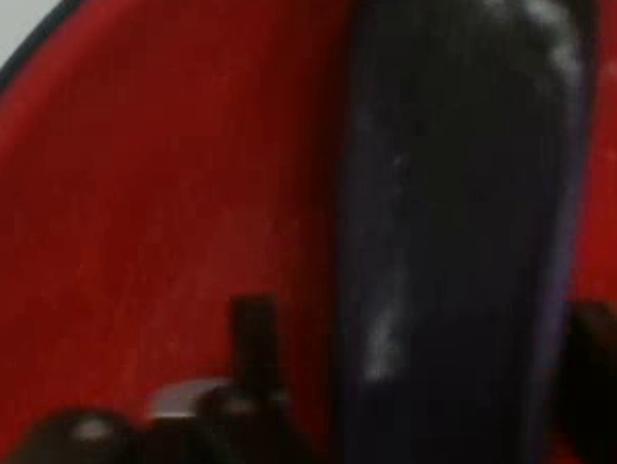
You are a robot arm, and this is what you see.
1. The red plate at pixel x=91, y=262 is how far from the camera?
22 centimeters.
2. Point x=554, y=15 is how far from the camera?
18 centimeters.
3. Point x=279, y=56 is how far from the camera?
21 centimeters.
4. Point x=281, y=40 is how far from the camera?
21 centimeters.
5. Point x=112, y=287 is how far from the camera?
22 centimeters.
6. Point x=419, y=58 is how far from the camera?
19 centimeters.
